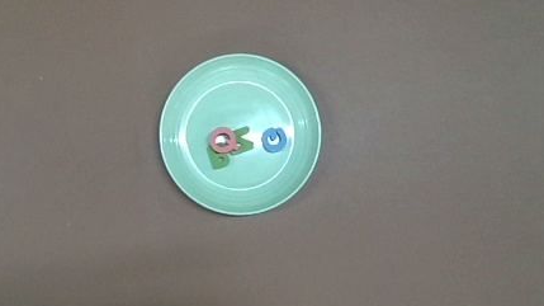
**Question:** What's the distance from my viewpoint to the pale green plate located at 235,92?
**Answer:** around 62.0 centimetres

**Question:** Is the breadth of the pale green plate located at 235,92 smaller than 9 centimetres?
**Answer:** no

